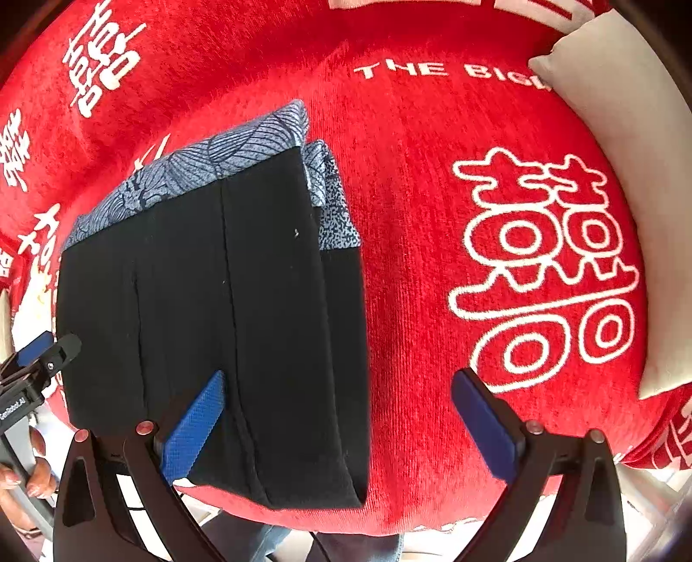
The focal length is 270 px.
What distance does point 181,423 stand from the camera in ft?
0.224

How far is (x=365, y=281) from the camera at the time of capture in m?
0.166

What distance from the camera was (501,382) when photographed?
0.142 metres

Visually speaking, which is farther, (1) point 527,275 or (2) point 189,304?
(1) point 527,275

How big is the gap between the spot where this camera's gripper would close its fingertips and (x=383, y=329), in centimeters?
4.1

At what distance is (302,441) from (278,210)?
92 millimetres

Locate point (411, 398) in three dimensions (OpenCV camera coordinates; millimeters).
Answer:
(42, 63, 150)

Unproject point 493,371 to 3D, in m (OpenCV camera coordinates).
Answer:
(0.096, 0.048, 0.144)

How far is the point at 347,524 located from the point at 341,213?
239 millimetres

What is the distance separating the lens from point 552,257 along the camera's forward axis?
142 mm

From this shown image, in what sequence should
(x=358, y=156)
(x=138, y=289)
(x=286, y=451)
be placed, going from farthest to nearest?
(x=358, y=156)
(x=138, y=289)
(x=286, y=451)

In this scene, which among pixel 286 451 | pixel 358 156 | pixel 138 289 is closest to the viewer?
pixel 286 451

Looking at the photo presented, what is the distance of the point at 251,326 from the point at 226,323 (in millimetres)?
13

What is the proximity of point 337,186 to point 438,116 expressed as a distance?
0.438 ft

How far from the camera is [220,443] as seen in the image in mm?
102

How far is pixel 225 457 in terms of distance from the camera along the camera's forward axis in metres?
0.101

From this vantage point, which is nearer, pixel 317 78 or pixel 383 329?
pixel 383 329

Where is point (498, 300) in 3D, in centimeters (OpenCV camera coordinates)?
(9.9, 0.3, 14.8)

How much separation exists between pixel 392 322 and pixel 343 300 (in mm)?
54

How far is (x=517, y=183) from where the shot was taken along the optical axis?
154mm

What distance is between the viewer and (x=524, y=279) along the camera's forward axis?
14.5cm

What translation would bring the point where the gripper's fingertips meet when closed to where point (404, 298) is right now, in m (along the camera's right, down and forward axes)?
(0.036, -0.034, 0.029)

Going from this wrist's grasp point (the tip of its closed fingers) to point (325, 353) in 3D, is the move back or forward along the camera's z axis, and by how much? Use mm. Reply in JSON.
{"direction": "back", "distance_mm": 31}

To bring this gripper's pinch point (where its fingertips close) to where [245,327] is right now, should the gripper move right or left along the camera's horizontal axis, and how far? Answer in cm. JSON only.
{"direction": "left", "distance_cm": 4.0}

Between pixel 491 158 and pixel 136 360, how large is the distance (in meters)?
0.281

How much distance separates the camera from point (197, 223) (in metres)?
0.113
